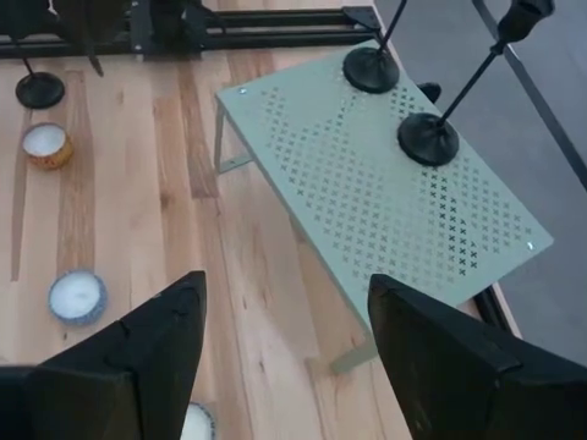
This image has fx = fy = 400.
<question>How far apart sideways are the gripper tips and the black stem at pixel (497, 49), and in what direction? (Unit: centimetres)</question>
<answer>Estimate: 19.4 centimetres right.</answer>
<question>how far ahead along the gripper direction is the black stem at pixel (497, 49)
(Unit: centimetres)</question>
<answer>Close to 26.2 centimetres.</answer>
